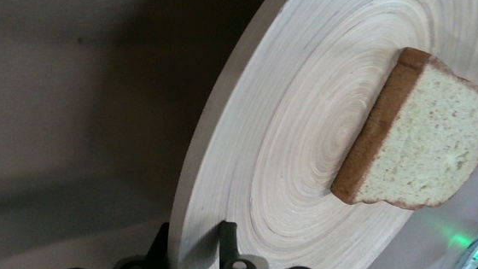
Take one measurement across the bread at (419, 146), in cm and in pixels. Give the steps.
Physical size: about 9.9 cm
Edges: (390, 203), (457, 77)
Apparent size = sqrt((457 - 390)^2 + (203 - 77)^2) = 143 px
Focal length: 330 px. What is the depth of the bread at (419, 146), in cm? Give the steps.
Depth = focal length * physical size / apparent size = 330 * 9.9 / 143 = 22.8 cm
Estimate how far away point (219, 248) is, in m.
0.136
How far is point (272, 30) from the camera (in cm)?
10.4
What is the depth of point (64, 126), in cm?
12.7
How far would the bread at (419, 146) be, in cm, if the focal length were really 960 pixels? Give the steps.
Depth = focal length * physical size / apparent size = 960 * 9.9 / 143 = 66.5 cm
